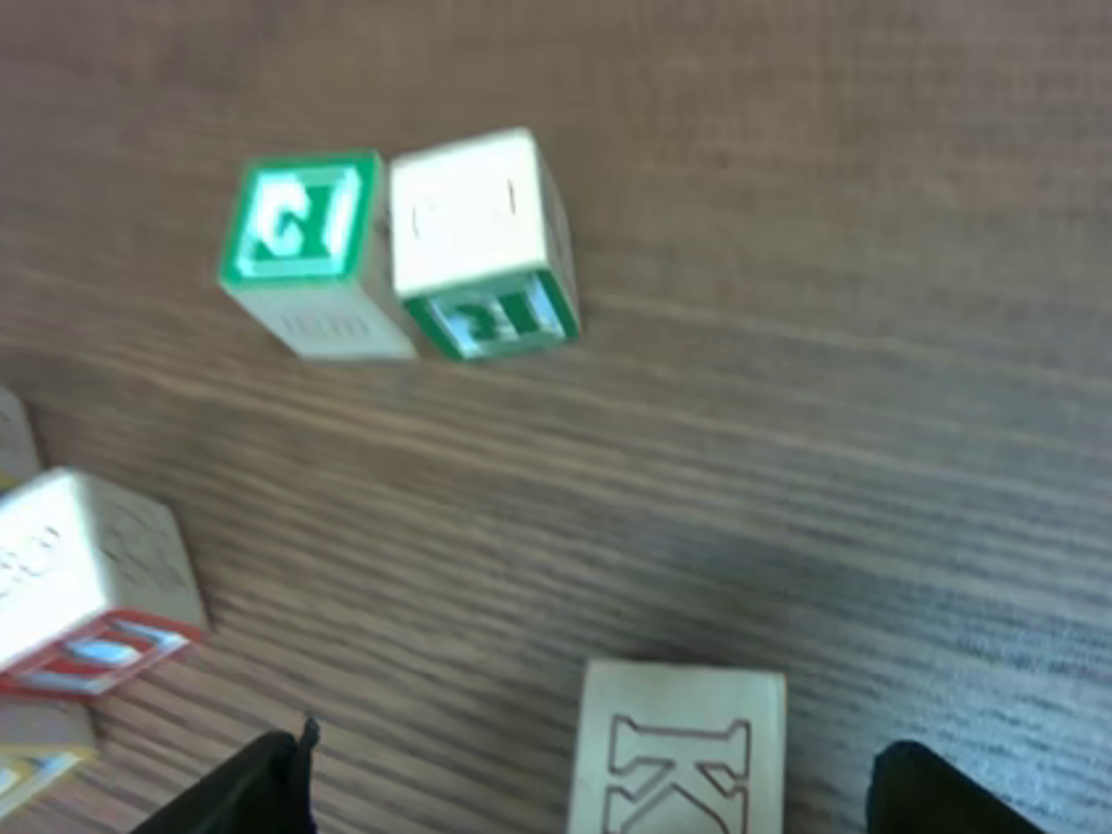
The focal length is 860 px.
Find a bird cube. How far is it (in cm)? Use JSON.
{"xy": [69, 577], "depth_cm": 15.1}
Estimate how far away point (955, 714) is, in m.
0.144
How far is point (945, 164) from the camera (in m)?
0.181
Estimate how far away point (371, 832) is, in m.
0.155
